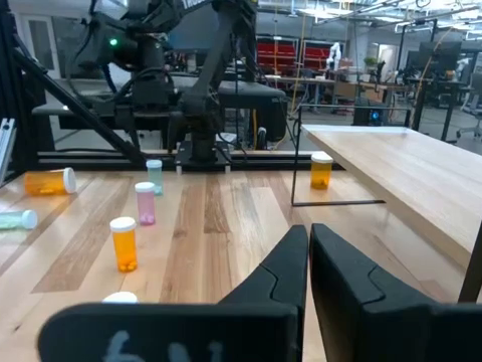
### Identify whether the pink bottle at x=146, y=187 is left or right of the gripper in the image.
left

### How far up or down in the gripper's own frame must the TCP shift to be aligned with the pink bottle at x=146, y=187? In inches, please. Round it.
down: 5 inches

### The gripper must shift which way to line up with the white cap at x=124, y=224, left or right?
left

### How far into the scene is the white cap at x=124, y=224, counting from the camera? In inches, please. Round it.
about 14 inches

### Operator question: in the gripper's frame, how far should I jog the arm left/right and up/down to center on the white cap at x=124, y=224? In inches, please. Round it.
left: 7 inches and down: 5 inches

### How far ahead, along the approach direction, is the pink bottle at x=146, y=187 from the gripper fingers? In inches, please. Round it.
about 13 inches

